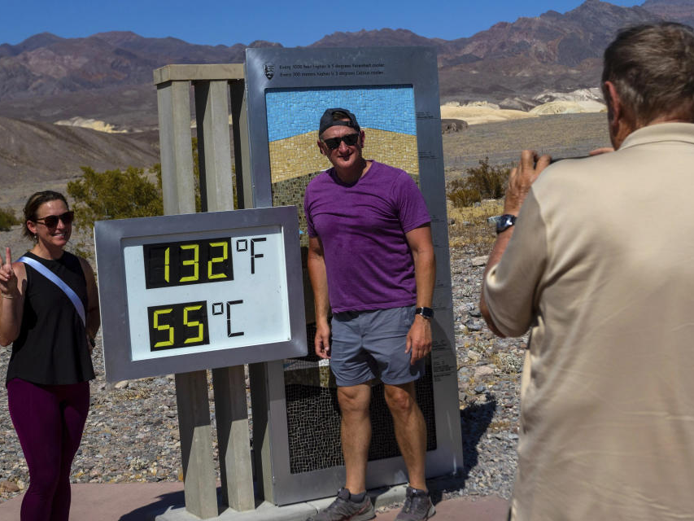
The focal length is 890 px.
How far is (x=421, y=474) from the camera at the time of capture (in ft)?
13.8

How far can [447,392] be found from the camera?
186 inches

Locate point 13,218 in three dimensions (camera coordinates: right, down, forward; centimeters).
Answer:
(-951, -120, 2538)

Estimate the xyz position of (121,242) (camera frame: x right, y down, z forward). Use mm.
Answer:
(-978, -76, 3860)

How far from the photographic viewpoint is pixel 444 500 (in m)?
4.56

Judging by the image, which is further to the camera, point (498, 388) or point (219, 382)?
point (498, 388)

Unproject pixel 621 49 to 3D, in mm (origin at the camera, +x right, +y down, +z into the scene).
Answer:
(562, -433, 1827)

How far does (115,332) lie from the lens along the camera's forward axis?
383cm

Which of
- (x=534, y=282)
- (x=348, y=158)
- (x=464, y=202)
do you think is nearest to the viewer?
(x=534, y=282)

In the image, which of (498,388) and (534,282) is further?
(498,388)

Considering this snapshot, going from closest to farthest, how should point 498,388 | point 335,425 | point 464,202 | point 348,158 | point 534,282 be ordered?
point 534,282
point 348,158
point 335,425
point 498,388
point 464,202

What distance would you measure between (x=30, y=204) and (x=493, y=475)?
279 centimetres

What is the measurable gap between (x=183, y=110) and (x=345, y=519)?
6.75 feet

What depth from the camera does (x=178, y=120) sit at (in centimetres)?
405

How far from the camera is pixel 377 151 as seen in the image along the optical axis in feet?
14.5

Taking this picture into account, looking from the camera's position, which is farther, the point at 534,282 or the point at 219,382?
the point at 219,382

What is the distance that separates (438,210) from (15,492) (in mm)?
2939

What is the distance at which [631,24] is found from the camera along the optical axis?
6.84 feet

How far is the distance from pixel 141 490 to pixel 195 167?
7631 mm

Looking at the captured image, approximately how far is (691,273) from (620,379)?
0.25m

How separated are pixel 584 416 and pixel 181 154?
268 centimetres

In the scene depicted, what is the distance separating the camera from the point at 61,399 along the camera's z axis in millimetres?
3666

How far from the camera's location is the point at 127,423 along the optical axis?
21.0ft
